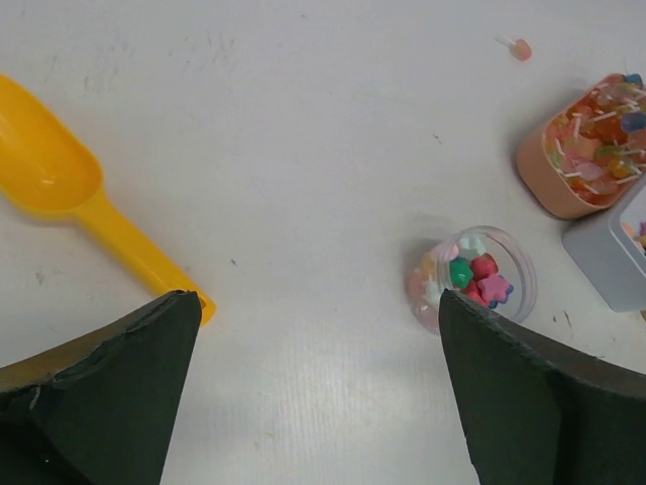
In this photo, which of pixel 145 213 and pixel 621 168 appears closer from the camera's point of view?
pixel 145 213

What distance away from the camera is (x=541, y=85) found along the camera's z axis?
0.505 meters

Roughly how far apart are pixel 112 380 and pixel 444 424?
0.320m

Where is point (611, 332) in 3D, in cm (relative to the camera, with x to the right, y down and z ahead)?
(28.5, 8.9, 43.0)

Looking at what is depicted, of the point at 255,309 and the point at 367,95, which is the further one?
the point at 367,95

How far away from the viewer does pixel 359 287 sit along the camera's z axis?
14.40 inches

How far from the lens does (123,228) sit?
294mm

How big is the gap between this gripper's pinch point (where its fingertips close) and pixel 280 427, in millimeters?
204

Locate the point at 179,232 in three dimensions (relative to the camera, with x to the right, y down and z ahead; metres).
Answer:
(-0.110, -0.007, 0.336)

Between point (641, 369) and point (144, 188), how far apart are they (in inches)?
19.32

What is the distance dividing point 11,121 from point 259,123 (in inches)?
7.14

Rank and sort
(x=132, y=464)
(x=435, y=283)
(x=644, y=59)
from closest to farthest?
(x=132, y=464), (x=435, y=283), (x=644, y=59)

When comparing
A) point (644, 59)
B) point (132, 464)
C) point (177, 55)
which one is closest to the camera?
point (132, 464)

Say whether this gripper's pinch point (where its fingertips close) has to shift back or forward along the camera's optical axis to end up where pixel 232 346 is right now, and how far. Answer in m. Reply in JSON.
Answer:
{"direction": "forward", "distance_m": 0.174}

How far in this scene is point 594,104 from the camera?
1.545ft

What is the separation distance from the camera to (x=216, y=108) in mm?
376

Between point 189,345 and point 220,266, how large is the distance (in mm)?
198

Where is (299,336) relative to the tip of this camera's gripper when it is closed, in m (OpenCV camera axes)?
(-0.016, 0.053, 0.190)

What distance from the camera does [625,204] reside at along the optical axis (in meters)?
0.404

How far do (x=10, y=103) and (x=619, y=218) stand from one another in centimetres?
48.8

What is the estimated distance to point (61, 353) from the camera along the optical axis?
9.0cm

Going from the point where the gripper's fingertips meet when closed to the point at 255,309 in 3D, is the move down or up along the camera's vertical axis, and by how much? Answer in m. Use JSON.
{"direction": "down", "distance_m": 0.031}

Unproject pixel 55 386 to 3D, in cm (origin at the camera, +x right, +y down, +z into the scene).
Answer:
(-4.4, 2.4, 7.1)

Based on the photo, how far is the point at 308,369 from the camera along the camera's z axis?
33.4cm

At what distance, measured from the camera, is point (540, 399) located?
8.0 cm

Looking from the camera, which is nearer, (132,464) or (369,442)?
(132,464)

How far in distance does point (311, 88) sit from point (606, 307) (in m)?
0.363
